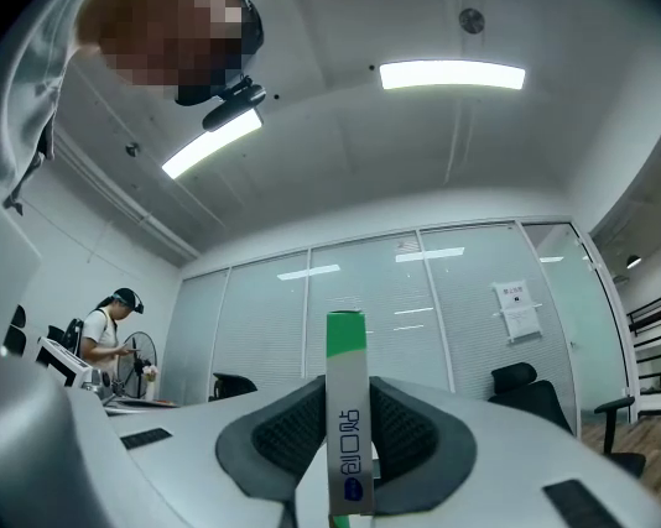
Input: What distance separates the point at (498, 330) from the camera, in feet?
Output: 3.7 feet
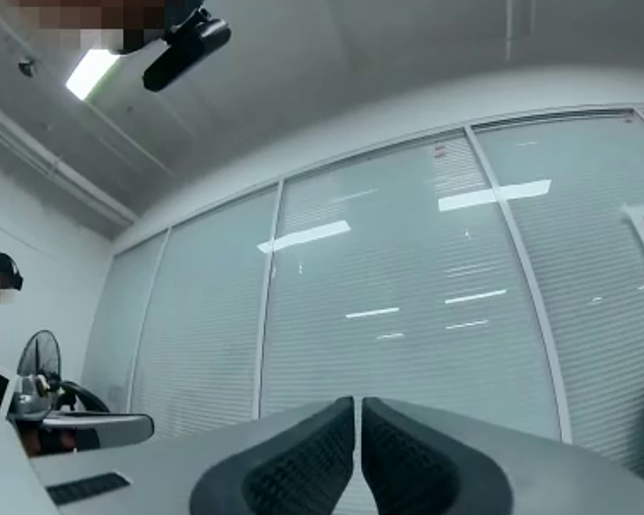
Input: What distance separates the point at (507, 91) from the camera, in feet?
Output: 4.1 feet
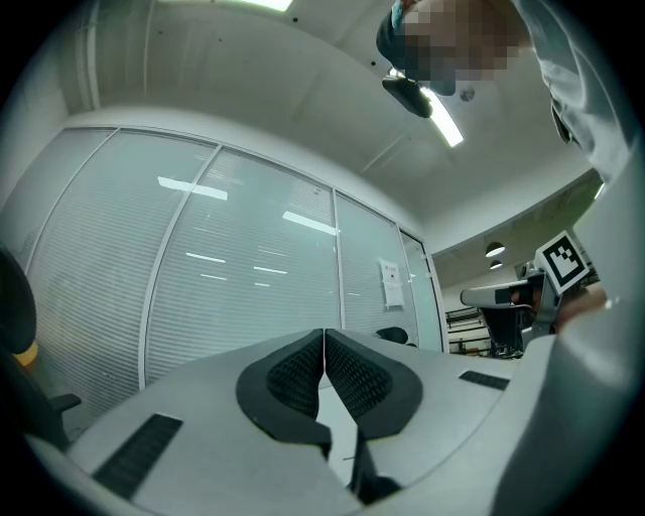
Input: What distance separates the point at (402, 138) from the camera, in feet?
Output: 6.8 feet
